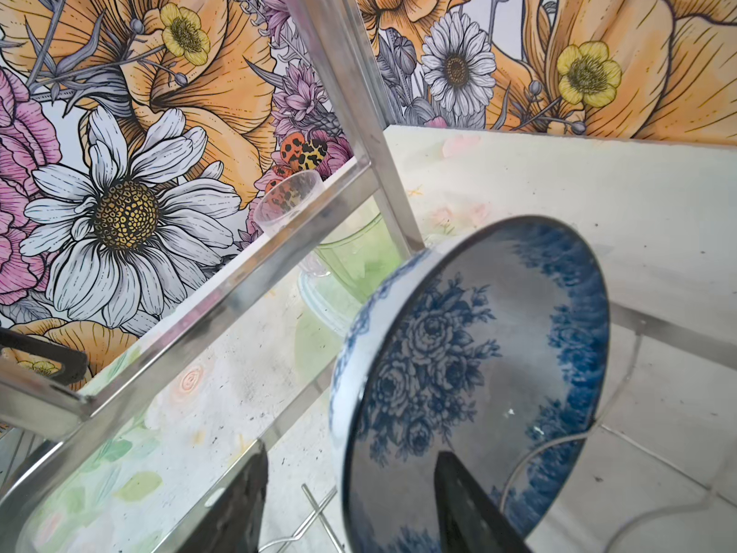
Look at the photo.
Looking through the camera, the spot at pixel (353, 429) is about sixty-nine millimetres away.
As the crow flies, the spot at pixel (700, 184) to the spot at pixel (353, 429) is three hundred eighteen millimetres.
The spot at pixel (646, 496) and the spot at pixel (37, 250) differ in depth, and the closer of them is the spot at pixel (646, 496).
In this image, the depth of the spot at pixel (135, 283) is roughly four hundred ninety-five millimetres.
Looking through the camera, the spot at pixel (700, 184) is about two hundred forty-six millimetres away.
